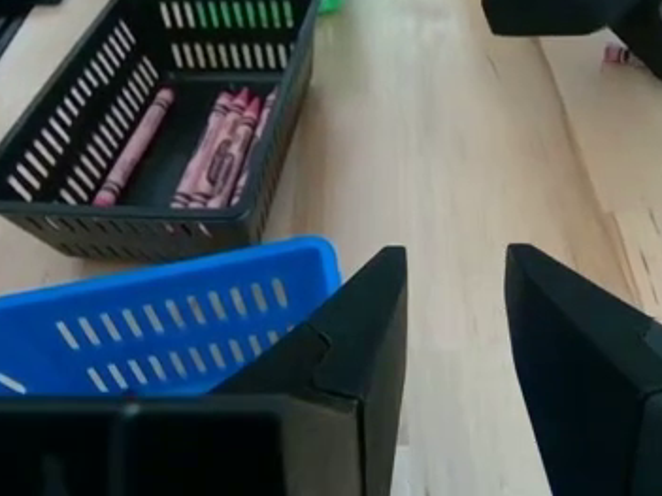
Someone who gets it wrong says the maroon crayon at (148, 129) is on which side of the gripper in the camera view, left or right? right
Seen from the camera, would moving rightward make the gripper's sideways miss of the maroon crayon worse? yes
